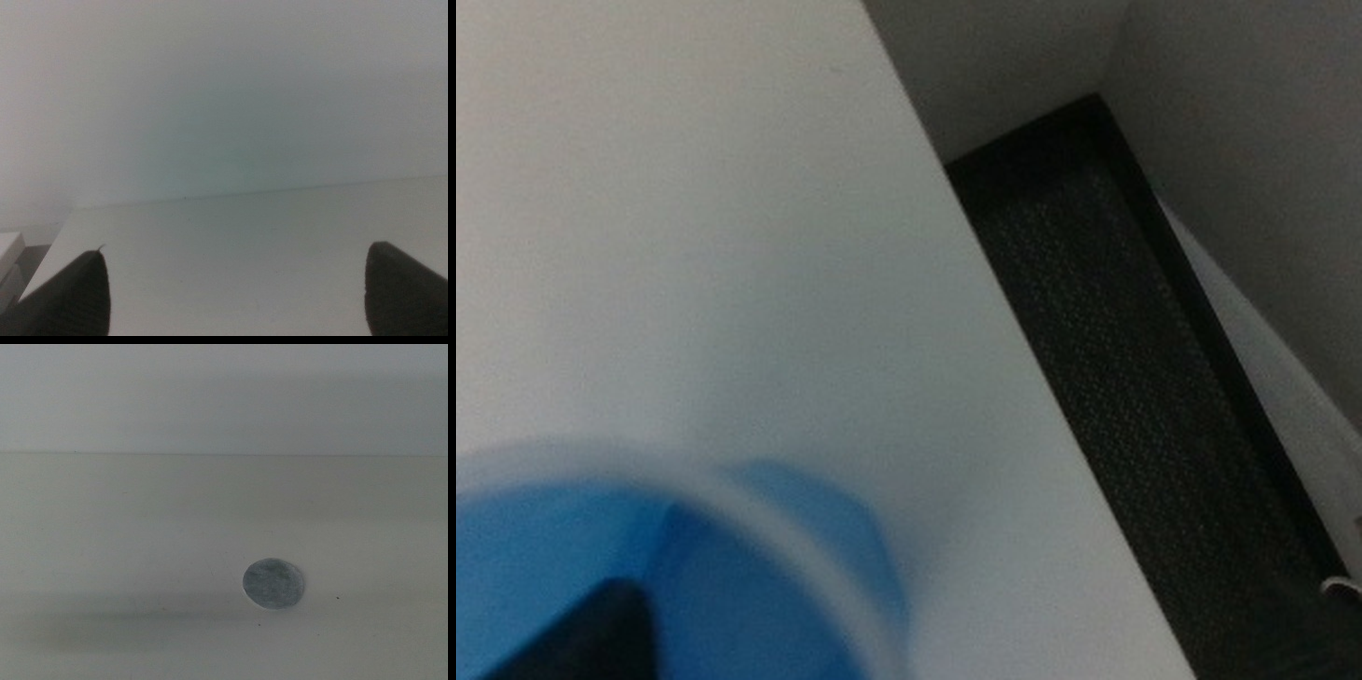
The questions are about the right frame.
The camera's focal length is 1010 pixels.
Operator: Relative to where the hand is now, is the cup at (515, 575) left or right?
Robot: Left for the cup at (515, 575).
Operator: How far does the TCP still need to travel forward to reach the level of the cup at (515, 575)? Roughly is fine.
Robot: 0.06 m ahead.
